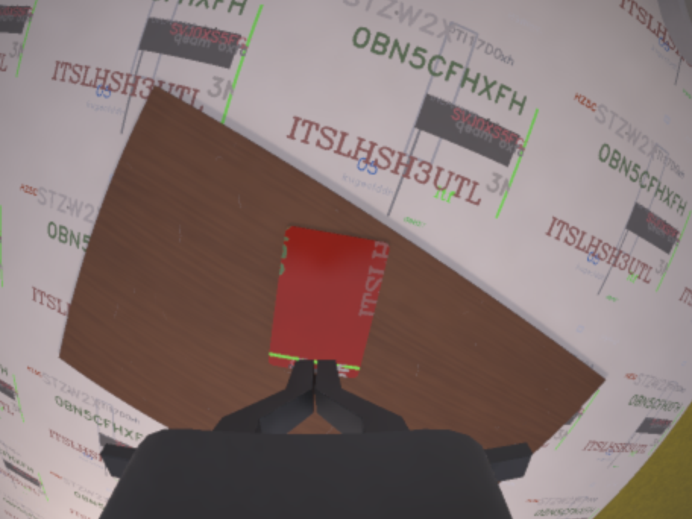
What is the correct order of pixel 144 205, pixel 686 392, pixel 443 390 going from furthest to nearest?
pixel 686 392 > pixel 443 390 > pixel 144 205

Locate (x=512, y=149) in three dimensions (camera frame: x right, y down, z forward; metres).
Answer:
(0.087, -0.057, 0.185)

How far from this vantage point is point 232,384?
22.8cm

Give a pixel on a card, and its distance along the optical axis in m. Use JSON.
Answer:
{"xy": [325, 298], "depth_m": 0.208}

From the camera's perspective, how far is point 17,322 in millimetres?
216

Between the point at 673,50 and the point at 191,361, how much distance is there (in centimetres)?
36.9

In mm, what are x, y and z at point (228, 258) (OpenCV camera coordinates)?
(-63, 0, 200)

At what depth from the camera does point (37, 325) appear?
8.52 inches

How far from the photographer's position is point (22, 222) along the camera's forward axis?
19.1 centimetres

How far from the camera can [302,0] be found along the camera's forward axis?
0.158 meters

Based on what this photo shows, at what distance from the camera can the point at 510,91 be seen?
0.175m

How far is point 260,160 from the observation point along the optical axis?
0.183 meters

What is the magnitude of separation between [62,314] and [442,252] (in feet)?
0.812

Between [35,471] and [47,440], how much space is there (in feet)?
0.277

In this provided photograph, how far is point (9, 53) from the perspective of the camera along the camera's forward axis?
15.3 centimetres

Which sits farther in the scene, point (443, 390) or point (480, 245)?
point (443, 390)

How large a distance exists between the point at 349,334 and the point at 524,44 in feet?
0.607

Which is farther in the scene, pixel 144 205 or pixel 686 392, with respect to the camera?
pixel 686 392
